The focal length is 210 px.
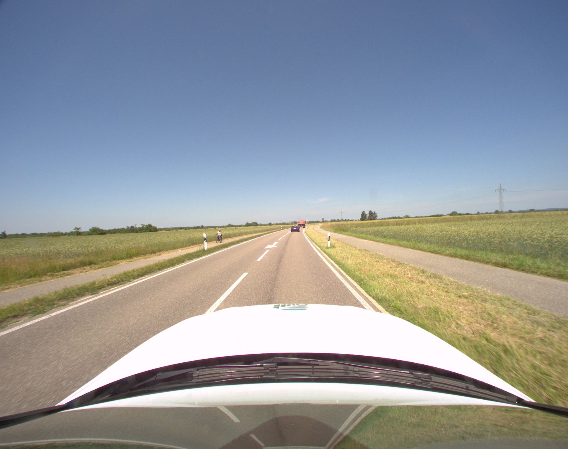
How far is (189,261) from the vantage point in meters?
8.96

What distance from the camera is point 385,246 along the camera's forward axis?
14.6 meters

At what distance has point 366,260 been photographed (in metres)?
8.41

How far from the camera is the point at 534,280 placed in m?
5.58

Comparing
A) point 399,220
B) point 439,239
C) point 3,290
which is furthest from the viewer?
point 399,220

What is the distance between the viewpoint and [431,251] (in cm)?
1100

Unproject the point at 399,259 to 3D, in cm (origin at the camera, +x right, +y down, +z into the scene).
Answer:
(476, 155, 910)

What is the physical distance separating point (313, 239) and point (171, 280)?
1522 cm

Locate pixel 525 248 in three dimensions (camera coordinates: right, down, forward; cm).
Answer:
(909, 94, 812)

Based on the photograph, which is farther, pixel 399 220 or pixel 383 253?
pixel 399 220

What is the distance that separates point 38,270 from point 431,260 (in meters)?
17.4

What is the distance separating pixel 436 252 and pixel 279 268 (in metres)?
8.42

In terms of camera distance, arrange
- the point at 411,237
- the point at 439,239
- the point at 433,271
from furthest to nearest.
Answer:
the point at 411,237
the point at 439,239
the point at 433,271

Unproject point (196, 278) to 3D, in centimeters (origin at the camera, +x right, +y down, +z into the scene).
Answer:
(-263, 156, 609)

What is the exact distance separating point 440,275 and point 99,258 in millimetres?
17469

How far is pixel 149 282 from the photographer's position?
5765 millimetres

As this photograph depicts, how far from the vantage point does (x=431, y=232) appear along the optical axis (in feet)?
49.9

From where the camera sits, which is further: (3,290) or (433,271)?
(3,290)

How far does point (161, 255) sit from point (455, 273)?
17.8 m

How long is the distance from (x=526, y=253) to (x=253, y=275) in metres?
10.2

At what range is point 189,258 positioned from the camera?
9858mm

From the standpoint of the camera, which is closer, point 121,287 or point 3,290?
point 121,287

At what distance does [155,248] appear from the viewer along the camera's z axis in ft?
60.1
